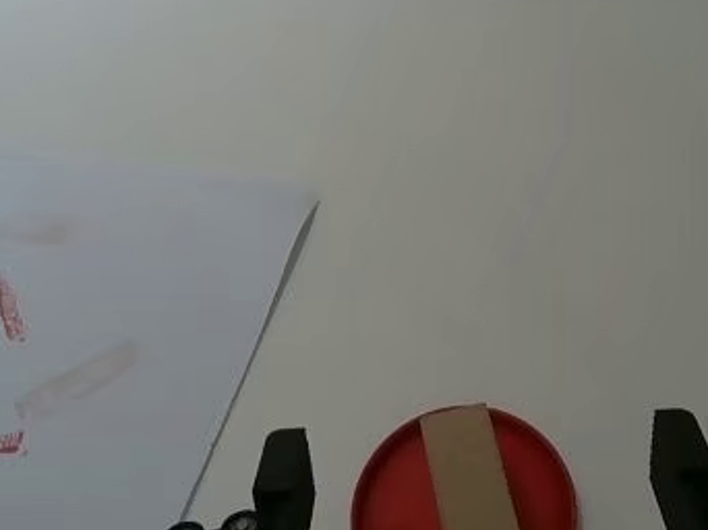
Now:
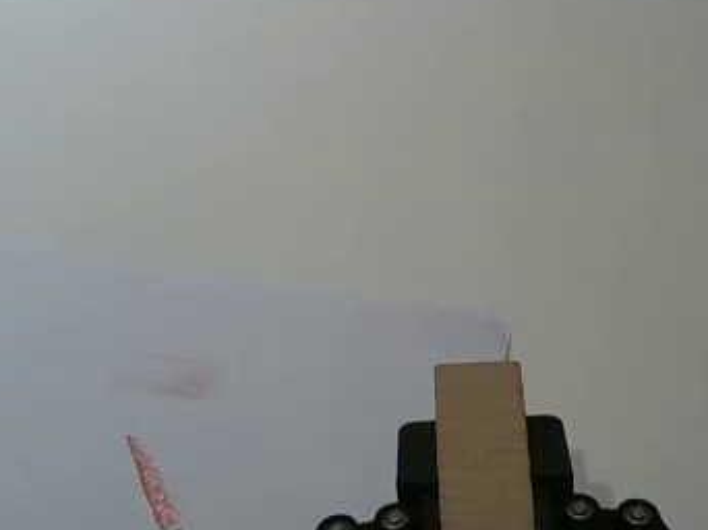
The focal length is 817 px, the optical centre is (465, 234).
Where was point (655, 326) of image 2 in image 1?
[436, 194]
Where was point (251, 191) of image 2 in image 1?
[127, 96]
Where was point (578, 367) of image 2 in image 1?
[369, 222]
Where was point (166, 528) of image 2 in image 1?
[13, 337]
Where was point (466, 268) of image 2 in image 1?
[292, 151]
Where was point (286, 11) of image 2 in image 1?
out of view
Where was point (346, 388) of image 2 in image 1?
[179, 235]
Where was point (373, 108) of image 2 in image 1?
[239, 38]
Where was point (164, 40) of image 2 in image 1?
out of view
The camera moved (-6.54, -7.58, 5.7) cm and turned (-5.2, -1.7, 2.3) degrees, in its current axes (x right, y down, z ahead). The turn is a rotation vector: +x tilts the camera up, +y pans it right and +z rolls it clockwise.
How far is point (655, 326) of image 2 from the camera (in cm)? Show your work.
Same point in image 1: (436, 194)
Lens distortion: small
Without the rotation = (436, 194) rotated by (5.2, 1.7, -2.3) degrees = (457, 120)
Shift in y = 120 − 326 = -206 px
Pixels from centre = 120 − 234 = -114 px
Depth = (focal length × move down − pixels from centre × move ahead) ÷ shift = (817 × (-7.58) − (-114) × 5.7) ÷ (-206) = (-6192.86 − (-649.8)) ÷ (-206) = -5543.06 ÷ (-206) = 26.9 cm
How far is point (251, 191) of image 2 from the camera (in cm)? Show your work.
Same point in image 1: (127, 96)
Lens distortion: small
Without the rotation = (127, 96) rotated by (5.2, 1.7, -2.3) degrees = (142, 34)
Shift in y = 34 − 191 = -157 px
Pixels from centre = 34 − 234 = -200 px
Depth = (focal length × move down − pixels from centre × move ahead) ÷ shift = (817 × (-7.58) − (-200) × 5.7) ÷ (-157) = (-6192.86 − (-1140)) ÷ (-157) = -5052.86 ÷ (-157) = 32.2 cm
